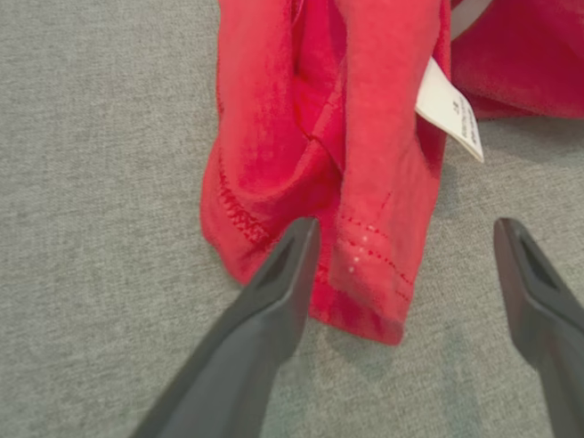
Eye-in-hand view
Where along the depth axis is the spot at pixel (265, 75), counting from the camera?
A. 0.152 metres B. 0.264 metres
A
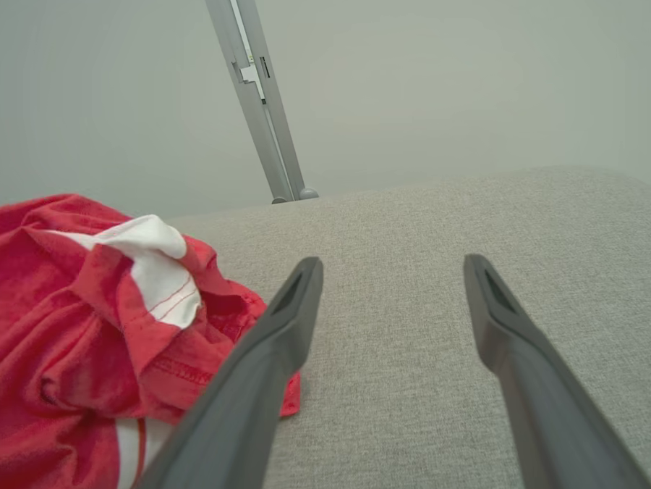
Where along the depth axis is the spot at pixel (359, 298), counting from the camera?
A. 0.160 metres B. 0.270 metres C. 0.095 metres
B
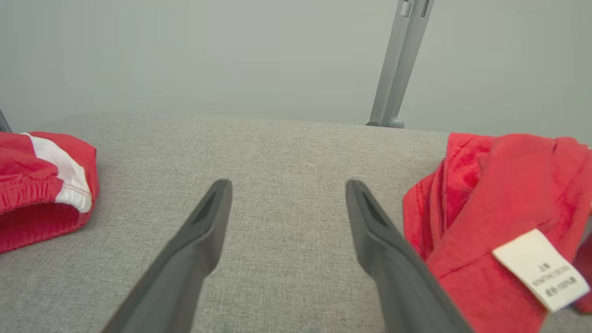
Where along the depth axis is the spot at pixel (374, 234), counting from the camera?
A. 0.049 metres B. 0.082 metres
B
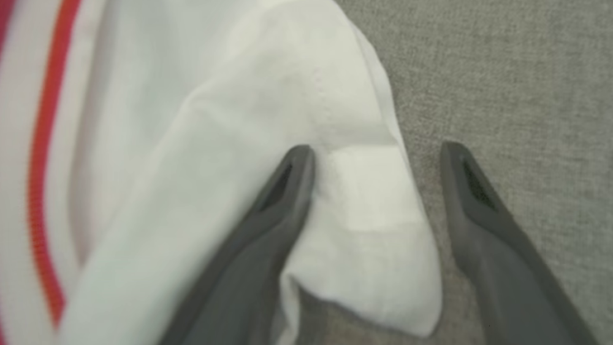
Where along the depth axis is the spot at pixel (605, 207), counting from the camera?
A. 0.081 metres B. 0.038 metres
A
